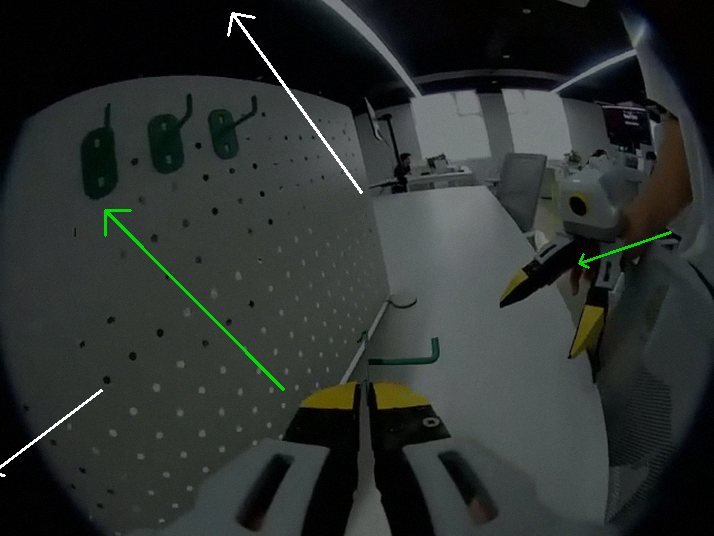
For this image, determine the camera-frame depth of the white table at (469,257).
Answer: About 22.1 inches.
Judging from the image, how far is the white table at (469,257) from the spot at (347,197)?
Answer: They're about 15.2 inches apart.
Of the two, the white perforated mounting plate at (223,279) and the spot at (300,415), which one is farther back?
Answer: The white perforated mounting plate at (223,279) is further away.
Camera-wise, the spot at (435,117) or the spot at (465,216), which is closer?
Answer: The spot at (465,216), by the look of it.
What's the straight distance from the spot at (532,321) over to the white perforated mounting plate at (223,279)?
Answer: My estimate is 16.4 inches.
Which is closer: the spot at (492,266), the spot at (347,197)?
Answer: The spot at (347,197) is closest.
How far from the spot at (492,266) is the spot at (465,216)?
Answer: I'd say 19.3 inches.
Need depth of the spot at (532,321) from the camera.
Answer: The spot at (532,321) sits about 12.0 inches away.
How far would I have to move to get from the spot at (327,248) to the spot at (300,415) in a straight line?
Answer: Best guess: 8.7 inches.
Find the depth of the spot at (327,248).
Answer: 11.0 inches from the camera.
